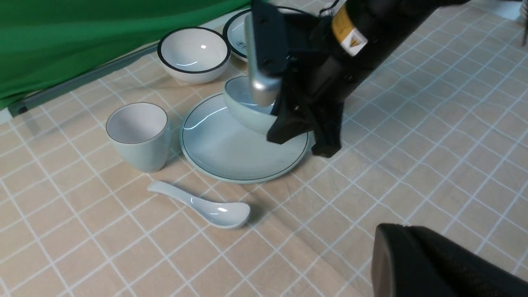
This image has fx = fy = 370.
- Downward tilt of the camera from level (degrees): 49
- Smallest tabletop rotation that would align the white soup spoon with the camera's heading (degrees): 73
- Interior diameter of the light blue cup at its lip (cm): 6.6
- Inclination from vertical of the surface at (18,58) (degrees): 0
